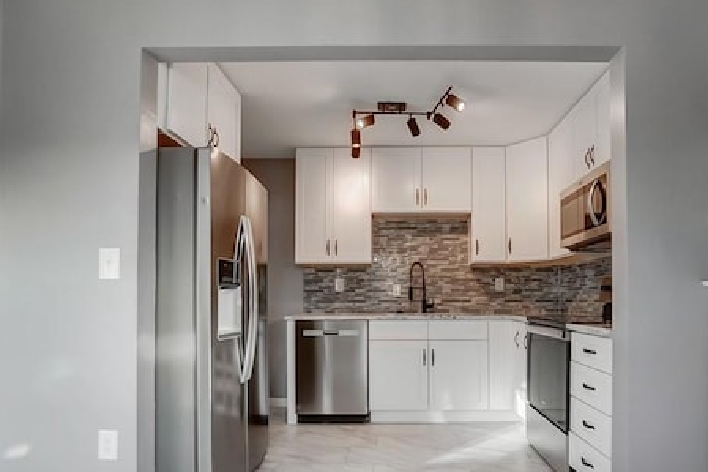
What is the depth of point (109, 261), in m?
2.260
